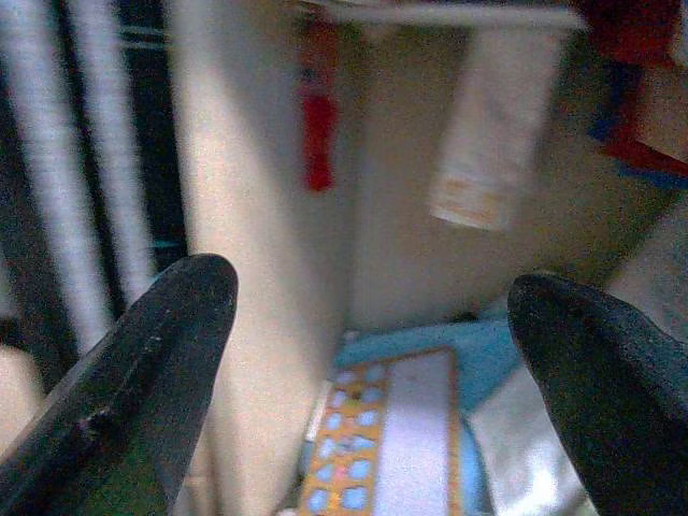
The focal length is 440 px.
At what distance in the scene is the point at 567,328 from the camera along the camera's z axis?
0.257 feet

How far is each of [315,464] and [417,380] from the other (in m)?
0.167

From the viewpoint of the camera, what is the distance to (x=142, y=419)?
61 mm

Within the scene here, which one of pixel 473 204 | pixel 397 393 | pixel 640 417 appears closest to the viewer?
pixel 640 417

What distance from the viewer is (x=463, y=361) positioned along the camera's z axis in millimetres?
575

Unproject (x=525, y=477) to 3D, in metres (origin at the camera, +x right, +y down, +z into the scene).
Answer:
(0.171, 0.212, 0.420)

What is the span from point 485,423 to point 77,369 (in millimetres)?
498

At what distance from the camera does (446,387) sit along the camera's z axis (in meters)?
0.553

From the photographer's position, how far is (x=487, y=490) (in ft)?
1.435

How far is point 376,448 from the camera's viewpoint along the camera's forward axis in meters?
0.525

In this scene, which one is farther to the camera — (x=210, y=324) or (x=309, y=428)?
(x=309, y=428)

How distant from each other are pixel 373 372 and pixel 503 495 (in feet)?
0.769

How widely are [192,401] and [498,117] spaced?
1.205ft

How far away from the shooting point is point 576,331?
0.075 meters

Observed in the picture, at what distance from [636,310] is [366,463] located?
49.9 centimetres

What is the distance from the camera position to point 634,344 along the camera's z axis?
0.214ft

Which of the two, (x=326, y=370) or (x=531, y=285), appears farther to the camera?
(x=326, y=370)

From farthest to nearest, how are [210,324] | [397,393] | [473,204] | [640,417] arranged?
[397,393], [473,204], [210,324], [640,417]

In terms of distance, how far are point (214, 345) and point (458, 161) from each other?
0.344 metres

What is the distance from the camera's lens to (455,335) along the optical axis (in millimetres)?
604

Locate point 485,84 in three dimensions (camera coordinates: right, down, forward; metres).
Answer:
(0.116, -0.146, 0.367)

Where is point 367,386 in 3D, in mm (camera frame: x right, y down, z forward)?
(27, 177, 603)

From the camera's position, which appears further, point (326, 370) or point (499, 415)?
point (326, 370)
